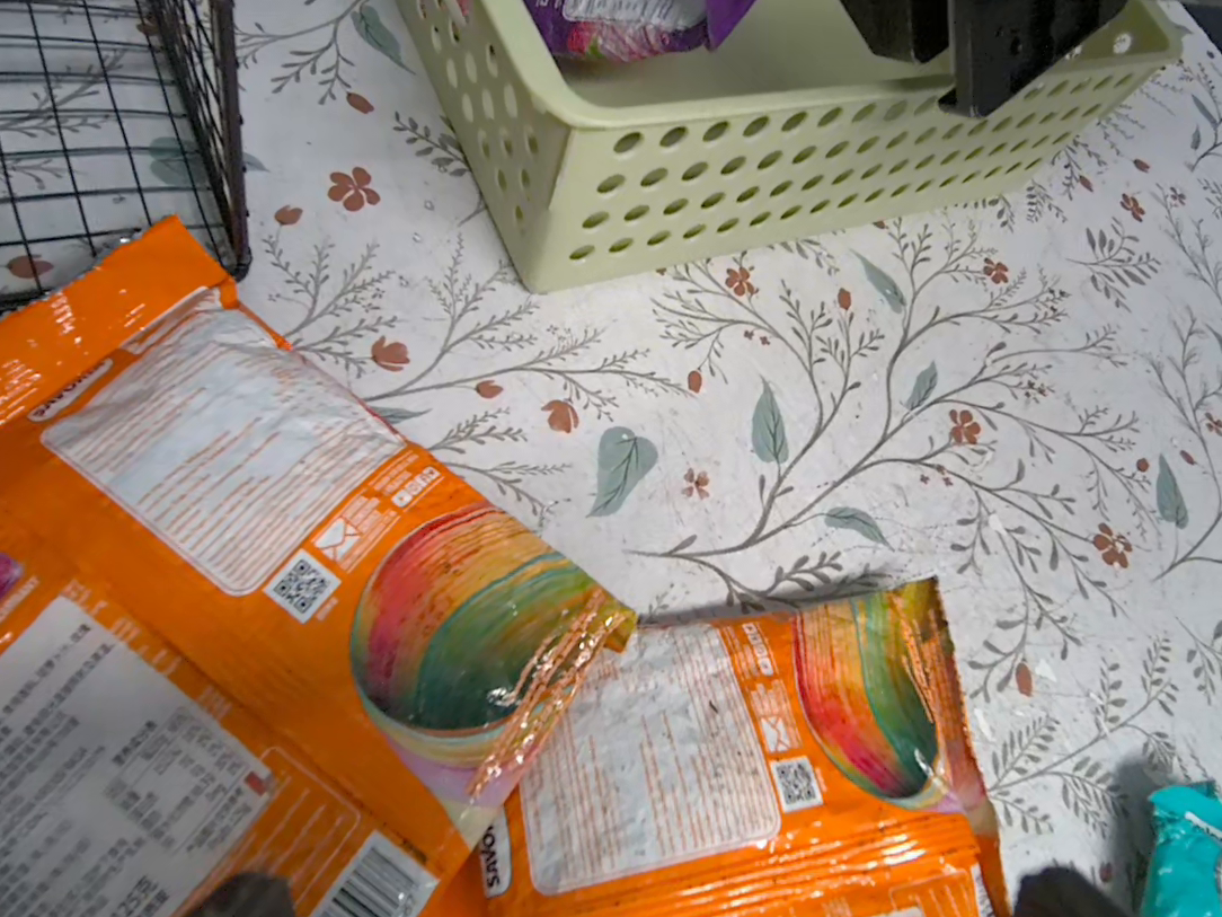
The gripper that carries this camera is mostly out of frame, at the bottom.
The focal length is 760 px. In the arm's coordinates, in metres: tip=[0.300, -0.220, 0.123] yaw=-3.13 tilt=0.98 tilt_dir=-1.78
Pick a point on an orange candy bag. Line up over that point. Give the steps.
Orange candy bag: at (142, 635)
Going straight down, the gripper lands at: (517, 902)
Gap right in the image ≈ -0.085 m
Gap up in the image ≈ 0.048 m
Image right, in the arm's axes = (cos(yaw), sin(yaw)) = (cos(-3.13), sin(-3.13)) = (-1.000, -0.012)
Image up, in the arm's axes = (-sin(yaw), cos(yaw)) = (0.012, -1.000)
Move = gap right · image right + gap up · image up = -0.085 · (-1.000, -0.012) + 0.048 · (0.012, -1.000) = (0.086, -0.047) m
Goal = tip + move = (0.300, -0.220) + (0.086, -0.047) = (0.386, -0.267) m
Length of the move = √(0.086² + (-0.047)²) = 0.098 m
Lined up to begin with (within 0.02 m)? 0.098 ≥ 0.02, so no
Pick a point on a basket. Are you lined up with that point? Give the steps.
Basket: at (646, 165)
Going straight down, the gripper lands at: (517, 902)
Gap right in the image ≈ 0.017 m
Gap up in the image ≈ 0.175 m
Image right, in the arm's axes = (cos(yaw), sin(yaw)) = (cos(-3.13), sin(-3.13)) = (-1.000, -0.012)
Image up, in the arm's axes = (-sin(yaw), cos(yaw)) = (0.012, -1.000)
Move = gap right · image right + gap up · image up = 0.017 · (-1.000, -0.012) + 0.175 · (0.012, -1.000) = (-0.015, -0.175) m
Goal = tip + move = (0.300, -0.220) + (-0.015, -0.175) = (0.285, -0.395) m
Length of the move = √((-0.015)² + (-0.175)²) = 0.176 m
Lined up (within 0.02 m)? 0.176 ≥ 0.02, so no
